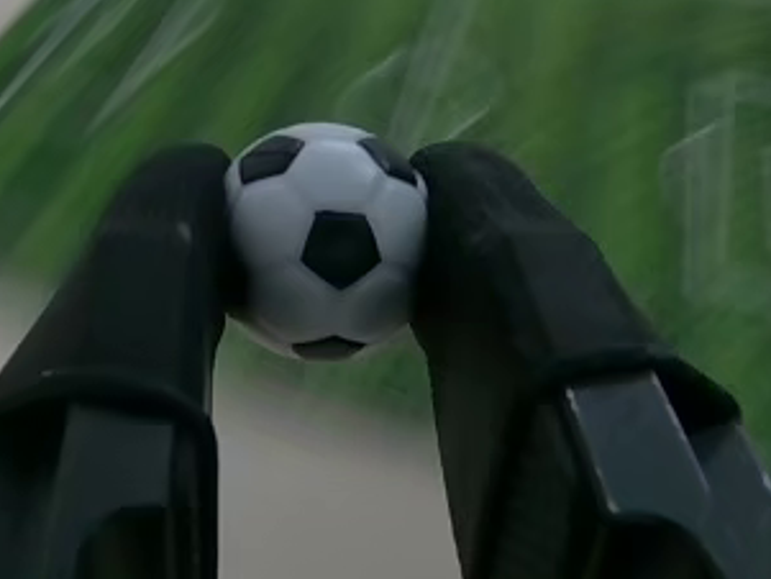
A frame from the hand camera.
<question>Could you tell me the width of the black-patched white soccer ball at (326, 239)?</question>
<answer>1.6 centimeters.</answer>
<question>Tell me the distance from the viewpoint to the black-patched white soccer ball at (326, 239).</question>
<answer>8.6 centimeters.</answer>
